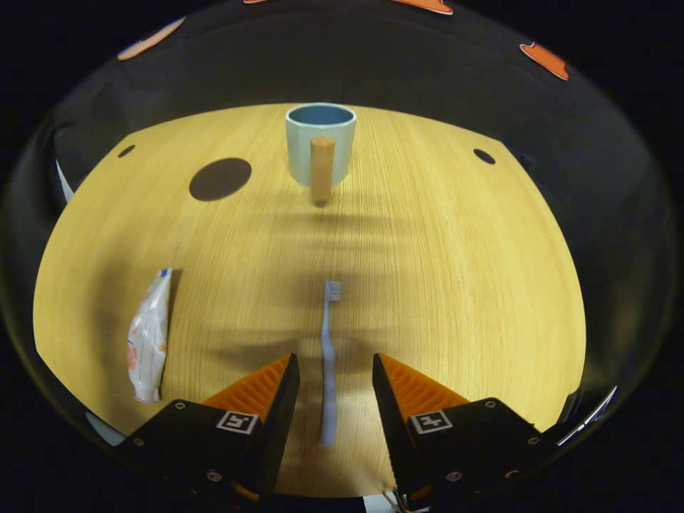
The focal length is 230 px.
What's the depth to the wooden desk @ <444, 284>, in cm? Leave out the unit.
21.2

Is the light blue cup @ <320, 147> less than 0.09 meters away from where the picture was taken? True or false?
false

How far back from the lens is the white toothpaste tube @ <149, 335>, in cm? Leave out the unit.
13.6

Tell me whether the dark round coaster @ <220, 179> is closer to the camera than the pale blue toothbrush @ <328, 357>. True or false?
false

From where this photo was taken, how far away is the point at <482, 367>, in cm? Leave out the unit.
17.0

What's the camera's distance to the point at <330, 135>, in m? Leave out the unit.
0.194

